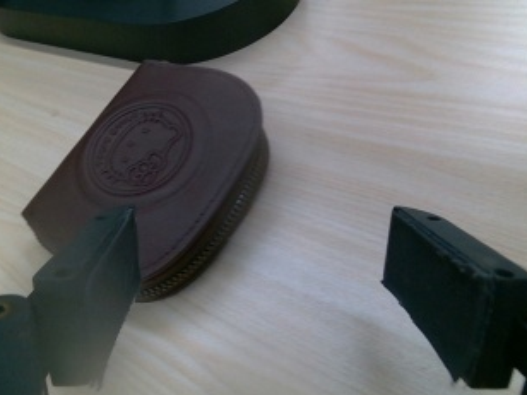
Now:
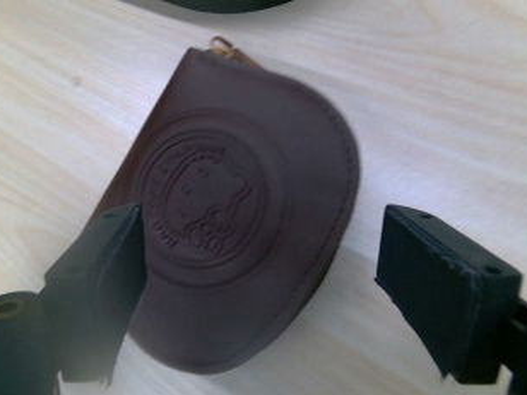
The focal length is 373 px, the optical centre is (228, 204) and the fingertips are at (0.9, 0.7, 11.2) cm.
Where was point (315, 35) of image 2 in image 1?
[242, 72]
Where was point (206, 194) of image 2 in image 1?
[146, 143]
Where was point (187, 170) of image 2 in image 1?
[132, 130]
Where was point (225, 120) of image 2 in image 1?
[164, 96]
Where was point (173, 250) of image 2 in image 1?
[115, 185]
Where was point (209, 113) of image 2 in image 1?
[153, 94]
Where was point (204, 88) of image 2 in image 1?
[151, 81]
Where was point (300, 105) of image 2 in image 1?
[220, 82]
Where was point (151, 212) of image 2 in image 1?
[98, 162]
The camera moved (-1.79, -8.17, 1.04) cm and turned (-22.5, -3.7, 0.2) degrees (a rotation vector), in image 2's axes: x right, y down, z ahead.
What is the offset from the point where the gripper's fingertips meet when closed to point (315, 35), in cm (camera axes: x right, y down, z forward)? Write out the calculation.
Match in image 1: (242, 72)
Lens distortion: small
With the camera's turn undone = (242, 72) rotated by (22.5, 3.7, -0.2) degrees = (273, -133)
Disparity in y = -133 − 35 = -168 px
Pixels from centre = -133 − 204 = -337 px
Depth = (focal length × move down − pixels from centre × move ahead) / disparity = (373 × (-8.17) − (-337) × 1.04) / (-168) = (-3047.41 − (-350.48)) / (-168) = -2696.93 / (-168) = 16.1 cm
Right of the camera = (x − centre x) × depth / focal length = (315 − 228) × 16.1 / 373 = 3.8 cm
Down from the camera = (y − centre y) × depth / focal length = (35 − 204) × 16.1 / 373 = -7.3 cm
From the fingertips = (right, down, depth) − fingertips = (3.8, -7.3, 16.1) − (0.9, 0.7, 11.2) = (2.9, -8.0, 4.9) cm
Between the fingers? no
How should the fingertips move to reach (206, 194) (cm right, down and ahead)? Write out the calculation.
Match in image 1: (146, 143)
Lens distortion: small
With the camera's turn undone = (146, 143) rotated by (22.5, 3.7, -0.2) degrees = (160, -25)
Disparity in y = -25 − 194 = -219 px
Pixels from centre = -25 − 204 = -229 px
Depth = (focal length × move down − pixels from centre × move ahead) / disparity = (373 × (-8.17) − (-229) × 1.04) / (-219) = (-3047.41 − (-238.16)) / (-219) = -2809.25 / (-219) = 12.8 cm
Right of the camera = (x − centre x) × depth / focal length = (206 − 228) × 12.8 / 373 = -0.8 cm
Down from the camera = (y − centre y) × depth / focal length = (194 − 204) × 12.8 / 373 = -0.3 cm
From the fingertips = (right, down, depth) − fingertips = (-0.8, -0.3, 12.8) − (0.9, 0.7, 11.2) = (-1.7, -1.0, 1.6) cm
Between the fingers? no
